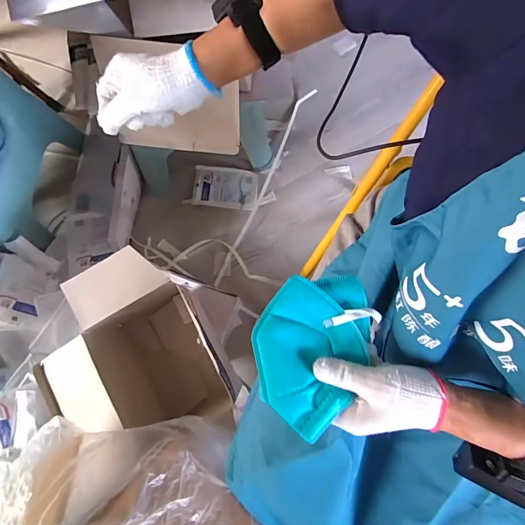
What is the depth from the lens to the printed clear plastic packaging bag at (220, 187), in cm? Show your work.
Edges: (193, 184), (257, 191)
Real span parallel to the image plane ≈ 19.4 cm
Span in the image = √((257 − 193)² + (191 − 184)²) = 64 px
Focal length ≈ 360 px
Distance from the camera = focal length × real span ÷ span in the image = 360 × 19.4 ÷ 64 = 109.1 cm
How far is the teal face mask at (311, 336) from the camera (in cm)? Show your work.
Edges: (316, 280), (315, 443)
Real span parallel to the image plane ≈ 15.1 cm
Span in the image = √((316 − 315)² + (443 − 280)²) = 163 px
Distance from the camera = focal length × real span ÷ span in the image = 360 × 15.1 ÷ 163 = 33.3 cm
